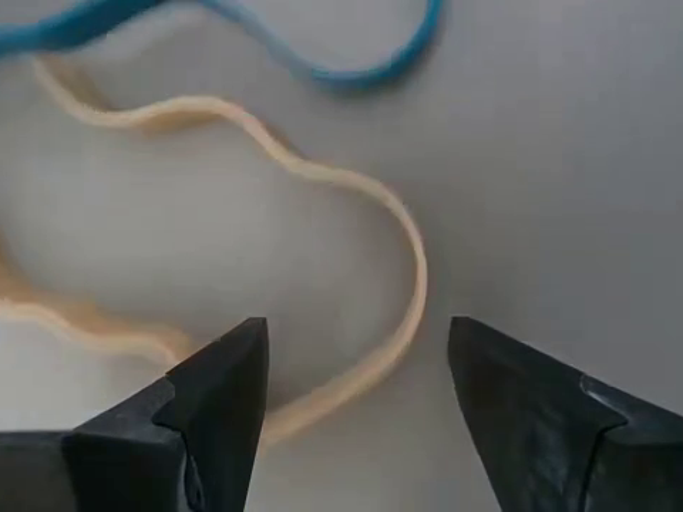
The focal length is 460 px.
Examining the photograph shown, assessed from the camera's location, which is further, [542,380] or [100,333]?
[100,333]

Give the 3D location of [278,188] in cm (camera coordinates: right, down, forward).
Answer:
(-1.6, -1.7, 11.4)

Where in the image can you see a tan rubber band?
(141,228)

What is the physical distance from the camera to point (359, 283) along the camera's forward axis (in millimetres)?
115

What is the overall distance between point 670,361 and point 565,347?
0.080ft

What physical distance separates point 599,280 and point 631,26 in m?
0.06

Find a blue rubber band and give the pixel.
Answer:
(70, 36)

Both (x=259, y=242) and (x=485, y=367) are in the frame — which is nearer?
(x=485, y=367)

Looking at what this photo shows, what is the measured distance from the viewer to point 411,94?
110 millimetres

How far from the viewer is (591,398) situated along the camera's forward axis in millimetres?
68

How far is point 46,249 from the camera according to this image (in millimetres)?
119

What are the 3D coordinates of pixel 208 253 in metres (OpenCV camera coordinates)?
(-0.034, -0.001, 0.117)

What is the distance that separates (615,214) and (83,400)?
14.5 centimetres

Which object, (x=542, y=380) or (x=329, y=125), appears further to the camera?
(x=329, y=125)

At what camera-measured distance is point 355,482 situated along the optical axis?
0.12m

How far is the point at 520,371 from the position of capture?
78mm

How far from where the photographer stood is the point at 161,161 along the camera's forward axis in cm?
11.5

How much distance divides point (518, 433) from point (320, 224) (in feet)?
0.21

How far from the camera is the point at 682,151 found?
0.11m
